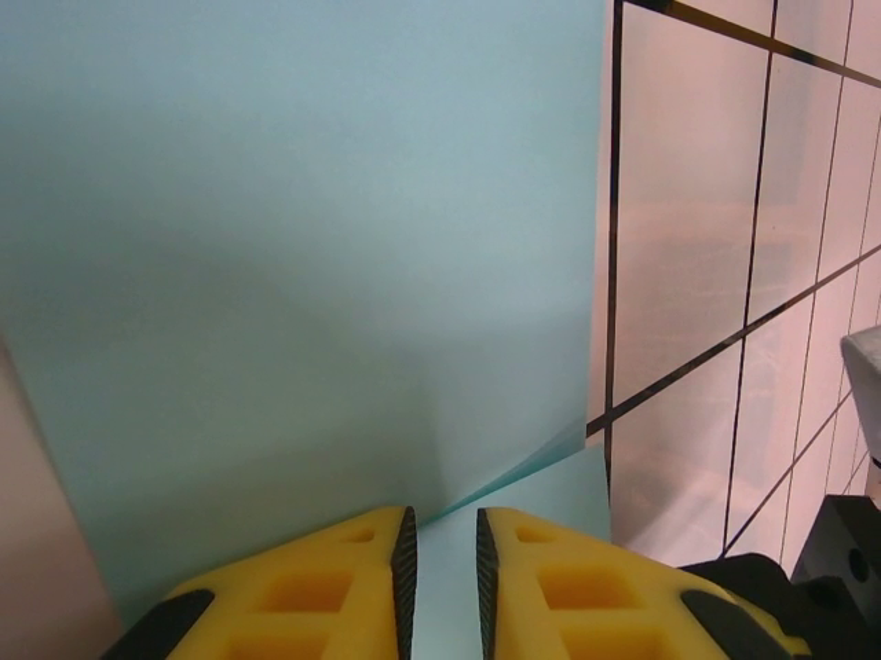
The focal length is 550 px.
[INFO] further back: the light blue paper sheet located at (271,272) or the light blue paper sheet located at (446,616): the light blue paper sheet located at (446,616)
